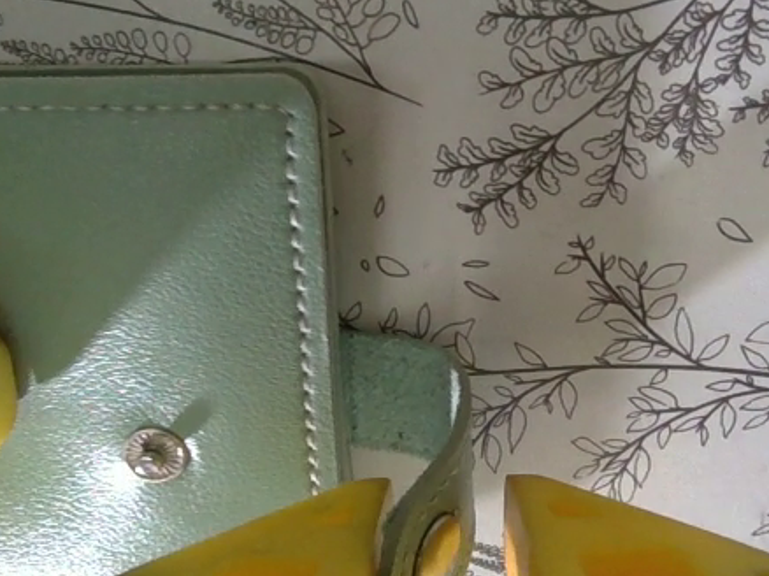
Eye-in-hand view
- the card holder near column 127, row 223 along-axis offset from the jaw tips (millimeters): 18
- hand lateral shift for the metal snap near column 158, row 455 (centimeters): 4.6 left
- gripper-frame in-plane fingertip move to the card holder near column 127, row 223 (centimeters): 4.5 left, then 3.5 up
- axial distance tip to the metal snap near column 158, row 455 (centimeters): 1.4
